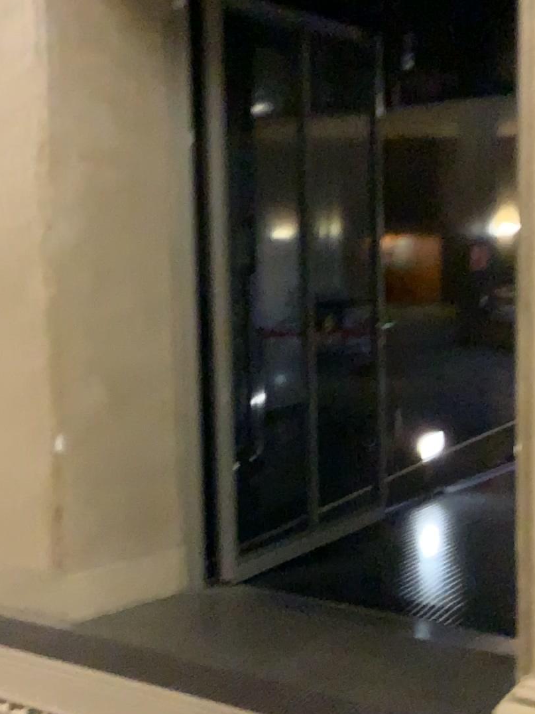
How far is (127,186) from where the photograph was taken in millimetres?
4233

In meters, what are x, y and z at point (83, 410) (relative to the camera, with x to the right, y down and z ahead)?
(-0.72, 0.21, 4.16)

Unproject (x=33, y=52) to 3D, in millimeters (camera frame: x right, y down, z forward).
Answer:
(-876, -1141, 3935)

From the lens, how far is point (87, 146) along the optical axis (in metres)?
4.08

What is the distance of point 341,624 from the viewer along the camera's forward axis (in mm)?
4111

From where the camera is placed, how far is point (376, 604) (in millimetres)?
4362

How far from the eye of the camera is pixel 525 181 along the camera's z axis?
9.31 ft

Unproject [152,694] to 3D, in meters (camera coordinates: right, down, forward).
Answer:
(-0.37, 1.08, 3.44)

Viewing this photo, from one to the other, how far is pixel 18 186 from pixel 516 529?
2262 millimetres

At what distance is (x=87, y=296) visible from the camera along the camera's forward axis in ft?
13.6

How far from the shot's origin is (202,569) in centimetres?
463

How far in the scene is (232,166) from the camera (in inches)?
178

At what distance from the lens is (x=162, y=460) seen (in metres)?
4.48
